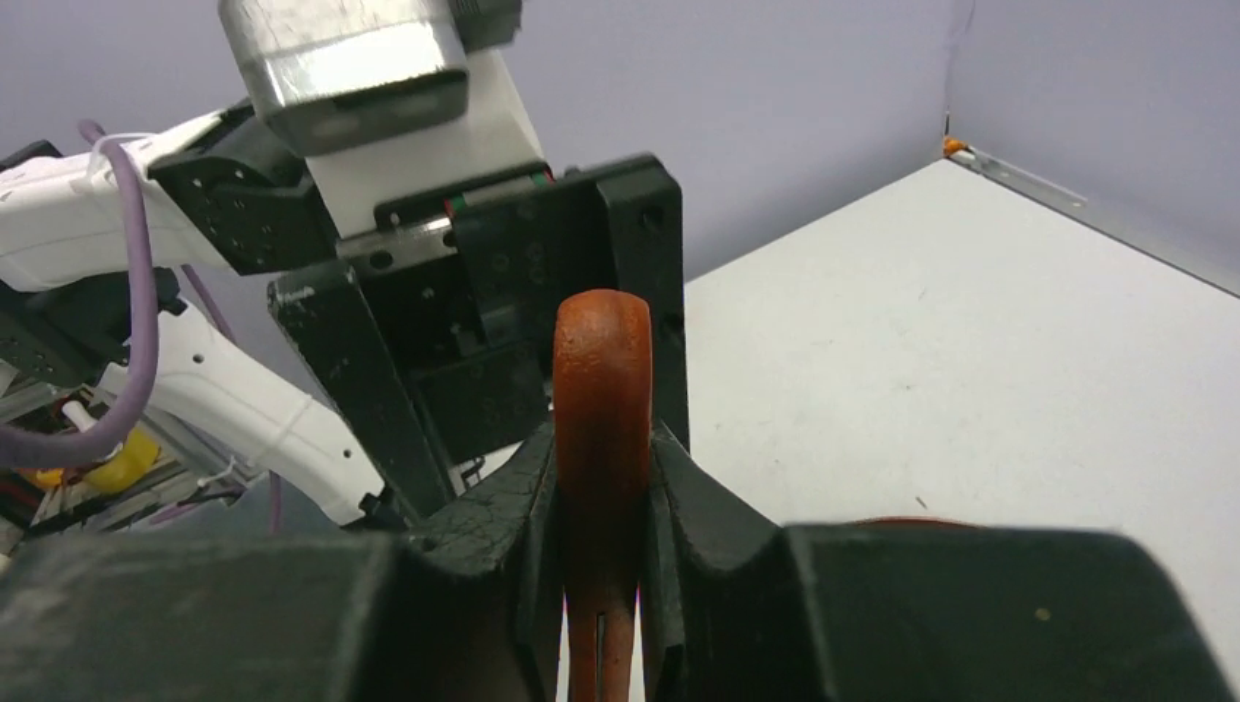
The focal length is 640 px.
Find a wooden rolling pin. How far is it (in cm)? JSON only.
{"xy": [600, 359], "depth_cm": 9.5}
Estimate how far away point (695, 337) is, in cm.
73.7
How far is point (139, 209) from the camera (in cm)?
27.5
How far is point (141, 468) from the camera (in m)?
0.83
